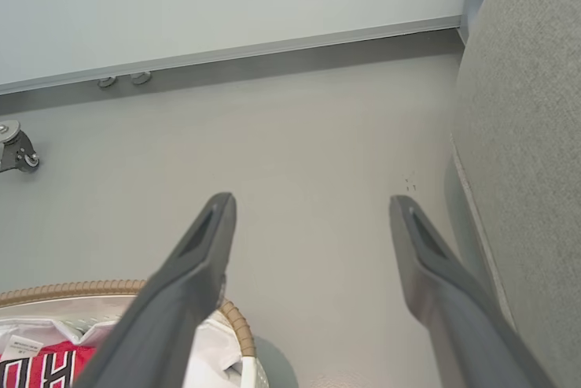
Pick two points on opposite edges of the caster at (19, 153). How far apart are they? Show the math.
Physical size ≈ 6.2 cm
Opposite edges: (19, 169), (20, 130)
Size in the image = sqrt((20 - 19)^2 + (169 - 130)^2) = 39 px
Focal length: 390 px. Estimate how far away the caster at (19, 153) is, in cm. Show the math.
Distance from the camera = focal length * physical size / size in the image = 390 * 6.2 / 39 = 62.0 cm
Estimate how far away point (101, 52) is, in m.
0.620
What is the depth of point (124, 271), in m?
0.496
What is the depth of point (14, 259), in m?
0.538
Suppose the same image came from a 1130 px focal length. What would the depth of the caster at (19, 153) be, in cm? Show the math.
Distance from the camera = focal length * physical size / size in the image = 1130 * 6.2 / 39 = 179.6 cm
